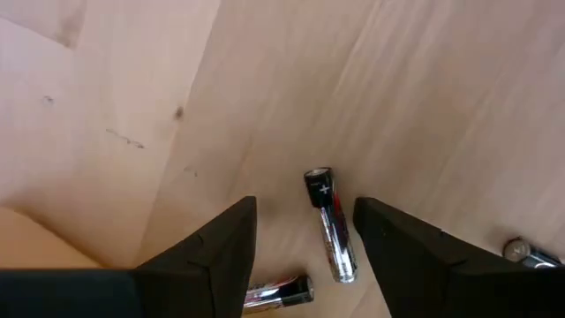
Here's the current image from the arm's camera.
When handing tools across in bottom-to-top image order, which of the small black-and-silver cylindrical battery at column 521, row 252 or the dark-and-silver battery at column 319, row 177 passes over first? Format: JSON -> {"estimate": "the small black-and-silver cylindrical battery"}
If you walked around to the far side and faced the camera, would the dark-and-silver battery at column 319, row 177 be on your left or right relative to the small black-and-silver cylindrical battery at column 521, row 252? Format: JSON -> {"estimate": "right"}
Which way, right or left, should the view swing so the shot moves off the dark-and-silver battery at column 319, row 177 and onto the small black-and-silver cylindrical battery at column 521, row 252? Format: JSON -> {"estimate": "right"}
